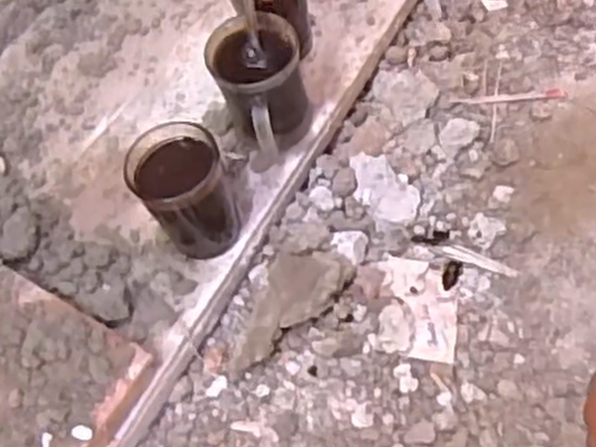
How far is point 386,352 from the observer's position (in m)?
0.588

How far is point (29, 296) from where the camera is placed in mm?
576

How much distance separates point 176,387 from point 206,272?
84mm

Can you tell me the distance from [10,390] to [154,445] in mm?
106

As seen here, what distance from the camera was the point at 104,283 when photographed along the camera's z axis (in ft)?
1.942

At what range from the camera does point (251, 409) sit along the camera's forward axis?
578 millimetres

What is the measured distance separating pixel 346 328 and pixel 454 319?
0.271 feet

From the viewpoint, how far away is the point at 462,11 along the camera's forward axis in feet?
2.359

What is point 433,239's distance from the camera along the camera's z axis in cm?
63.6

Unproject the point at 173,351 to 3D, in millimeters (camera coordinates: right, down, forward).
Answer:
(-86, 87, 567)

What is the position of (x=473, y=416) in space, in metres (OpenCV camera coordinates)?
(0.124, 0.134, 0.570)

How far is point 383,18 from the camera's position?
2.230 ft

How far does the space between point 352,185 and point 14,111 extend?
0.297 metres

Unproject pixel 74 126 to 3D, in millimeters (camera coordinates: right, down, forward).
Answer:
(-188, -84, 671)

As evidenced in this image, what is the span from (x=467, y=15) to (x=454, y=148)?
0.146 m

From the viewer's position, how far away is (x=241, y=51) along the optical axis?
57.7cm

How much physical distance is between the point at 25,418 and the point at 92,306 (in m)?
0.088

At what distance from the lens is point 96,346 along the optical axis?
21.51 inches
